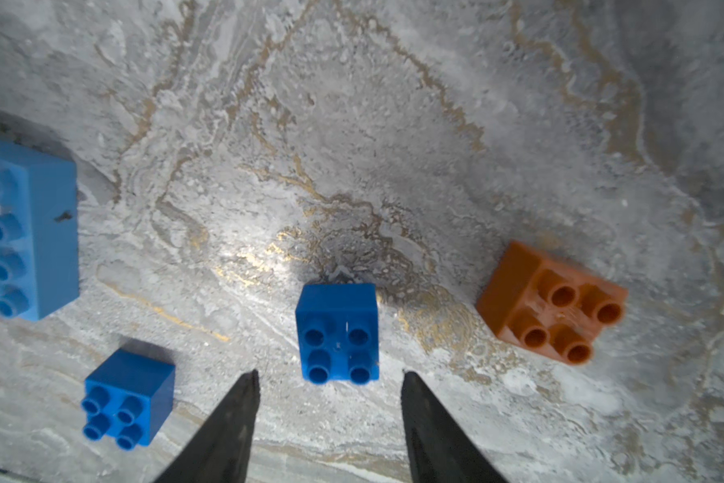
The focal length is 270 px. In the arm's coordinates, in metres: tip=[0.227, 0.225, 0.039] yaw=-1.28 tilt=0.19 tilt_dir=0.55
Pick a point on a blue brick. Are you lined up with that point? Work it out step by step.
Blue brick: pixel (336, 333)
Where the gripper would land: (334, 371)
Gap right in the image ≈ 0.000 m
Gap up in the image ≈ 0.015 m
Image right, in the arm's axes = (cos(yaw), sin(yaw)) = (cos(-1.28), sin(-1.28)) = (0.287, -0.958)
Image up, in the arm's axes = (-sin(yaw), cos(yaw)) = (0.958, 0.287)
Move = gap right × image right + gap up × image up = 0.000 × (0.287, -0.958) + 0.015 × (0.958, 0.287) = (0.014, 0.004) m
New position = tip + move = (0.227, 0.225) + (0.014, 0.004) = (0.241, 0.229) m
Distance to move = √(0.014² + 0.004²) = 0.015 m
Lined up (within 0.02 m)? 0.015 < 0.02, so yes
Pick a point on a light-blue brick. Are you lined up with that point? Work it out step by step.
Light-blue brick: pixel (12, 229)
Where the gripper would land: (334, 371)
Gap right in the image ≈ -0.124 m
Gap up in the image ≈ 0.047 m
Image right, in the arm's axes = (cos(yaw), sin(yaw)) = (cos(-1.28), sin(-1.28)) = (0.287, -0.958)
Image up, in the arm's axes = (-sin(yaw), cos(yaw)) = (0.958, 0.287)
Move = gap right × image right + gap up × image up = -0.124 × (0.287, -0.958) + 0.047 × (0.958, 0.287) = (0.009, 0.132) m
New position = tip + move = (0.227, 0.225) + (0.009, 0.132) = (0.236, 0.357) m
Distance to move = √(0.009² + 0.132²) = 0.132 m
Lined up (within 0.02 m)? 0.132 ≥ 0.02, so no
